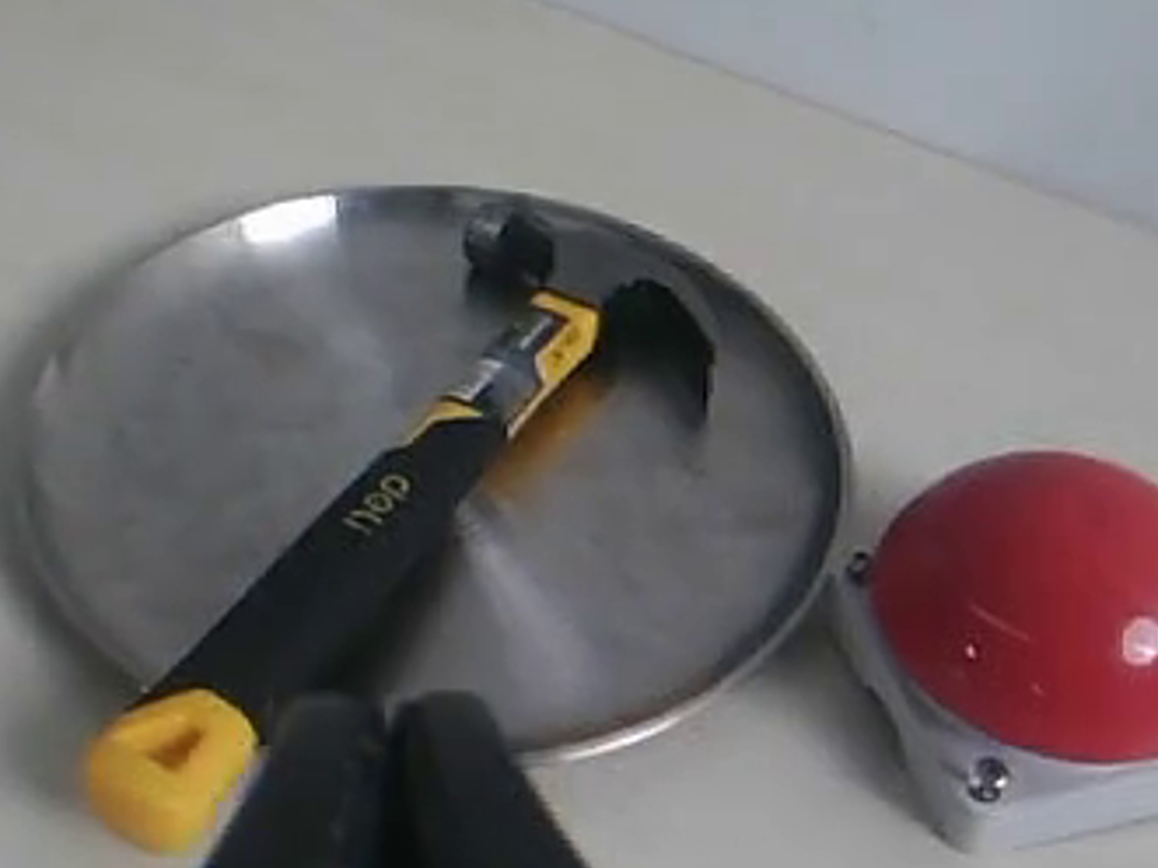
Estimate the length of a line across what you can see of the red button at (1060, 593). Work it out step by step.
Real size: about 7.8 cm
Opposite edges: (1060, 453), (1060, 757)
Size in pixels = 757 - 453 = 304 px
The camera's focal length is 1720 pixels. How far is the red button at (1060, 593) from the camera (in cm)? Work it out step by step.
Distance = focal length * real size / size in pixels = 1720 * 7.8 / 304 = 44.1 cm
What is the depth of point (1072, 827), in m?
0.45
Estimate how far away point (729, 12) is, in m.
0.72
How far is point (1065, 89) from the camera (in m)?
0.64
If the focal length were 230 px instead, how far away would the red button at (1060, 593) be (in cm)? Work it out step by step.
Distance = focal length * real size / size in pixels = 230 * 7.8 / 304 = 5.9 cm
